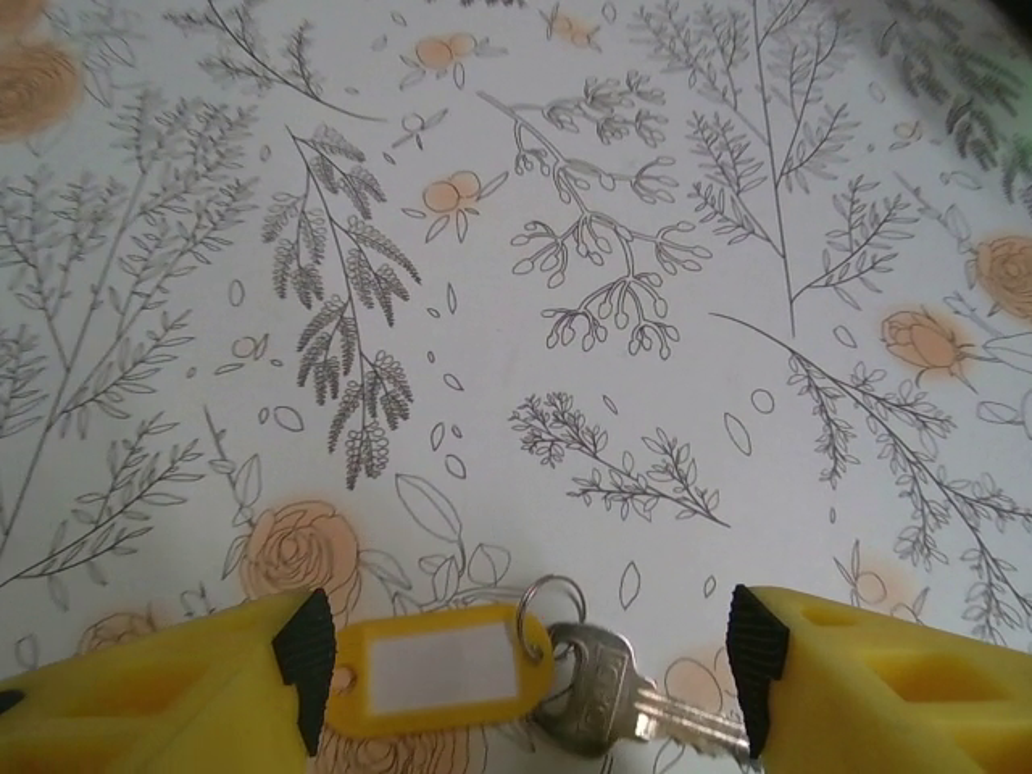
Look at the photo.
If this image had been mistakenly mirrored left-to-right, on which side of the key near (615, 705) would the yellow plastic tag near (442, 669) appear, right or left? Right.
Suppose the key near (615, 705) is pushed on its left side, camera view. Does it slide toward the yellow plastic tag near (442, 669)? No.
